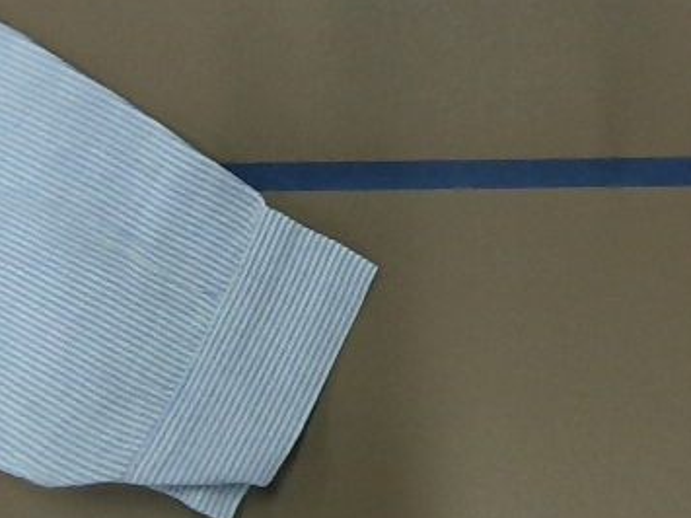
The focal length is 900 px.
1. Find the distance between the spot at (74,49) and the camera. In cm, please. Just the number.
33.1
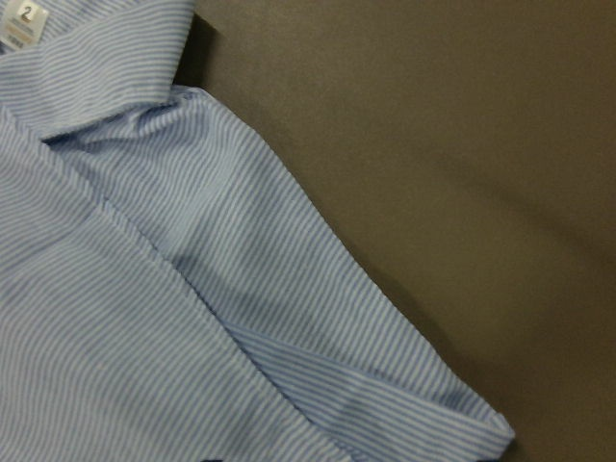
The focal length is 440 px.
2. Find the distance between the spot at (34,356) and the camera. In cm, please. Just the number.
16.0
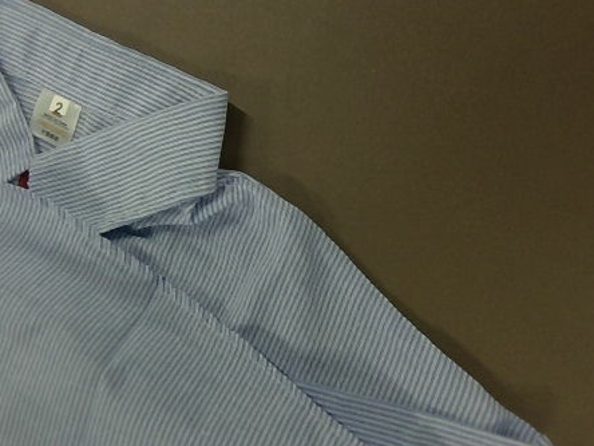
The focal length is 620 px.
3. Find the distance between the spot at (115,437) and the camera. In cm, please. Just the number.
26.8
